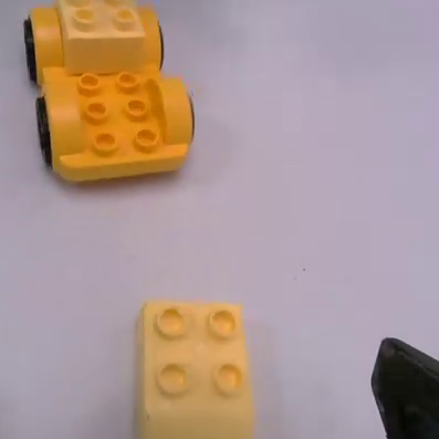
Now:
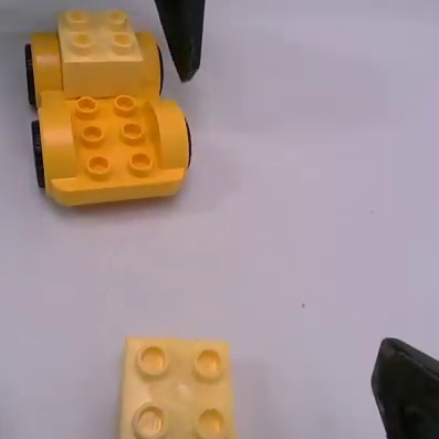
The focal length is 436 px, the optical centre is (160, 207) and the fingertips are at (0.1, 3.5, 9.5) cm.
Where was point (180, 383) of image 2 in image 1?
[197, 342]
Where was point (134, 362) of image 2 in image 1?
[153, 324]
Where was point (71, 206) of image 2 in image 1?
[79, 182]
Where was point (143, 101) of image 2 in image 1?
[146, 77]
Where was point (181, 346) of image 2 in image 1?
[197, 308]
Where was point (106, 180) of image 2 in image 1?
[113, 156]
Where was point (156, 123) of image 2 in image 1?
[160, 99]
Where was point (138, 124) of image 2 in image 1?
[142, 100]
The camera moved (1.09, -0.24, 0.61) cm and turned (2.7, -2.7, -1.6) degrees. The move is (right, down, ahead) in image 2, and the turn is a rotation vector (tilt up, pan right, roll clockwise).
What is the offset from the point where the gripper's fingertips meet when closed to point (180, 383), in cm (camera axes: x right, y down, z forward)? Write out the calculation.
Match in image 1: (197, 342)
Lens distortion: small
Without the rotation = (197, 342) rotated by (-2.7, 2.7, 1.6) degrees = (214, 367)
Shift in x = 214 − 180 = 34 px
Pixels from centre = 214 − 160 = 54 px
Depth = (focal length × move right − pixels from centre × move ahead) / shift = (436 × 1.09 − 54 × 0.61) / 34 = (475.24 − 32.94) / 34 = 442.3 / 34 = 13.0 cm
Right of the camera = (x − centre x) × depth / focal length = (180 − 160) × 13.0 / 436 = 0.6 cm
Down from the camera = (y − centre y) × depth / focal length = (383 − 207) × 13.0 / 436 = 5.2 cm
From the fingertips = (right, down, depth) − fingertips = (0.6, 5.2, 13.0) − (0.1, 3.5, 9.5) = (0.5, 1.7, 3.5) cm
Between the fingers? no
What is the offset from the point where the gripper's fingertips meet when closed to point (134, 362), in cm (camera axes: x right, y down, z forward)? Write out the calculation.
Match in image 1: (153, 324)
Lens distortion: small
Without the rotation = (153, 324) rotated by (-2.7, 2.7, 1.6) degrees = (170, 346)
Shift in x = 170 − 134 = 36 px
Pixels from centre = 170 − 160 = 10 px
Depth = (focal length × move right − pixels from centre × move ahead) / shift = (436 × 1.09 − 10 × 0.61) / 36 = (475.24 − 6.1) / 36 = 469.14 / 36 = 13.0 cm
Right of the camera = (x − centre x) × depth / focal length = (134 − 160) × 13.0 / 436 = -0.8 cm
Down from the camera = (y − centre y) × depth / focal length = (362 − 207) × 13.0 / 436 = 4.6 cm
From the fingertips = (right, down, depth) − fingertips = (-0.8, 4.6, 13.0) − (0.1, 3.5, 9.5) = (-0.9, 1.1, 3.5) cm
Between the fingers? no
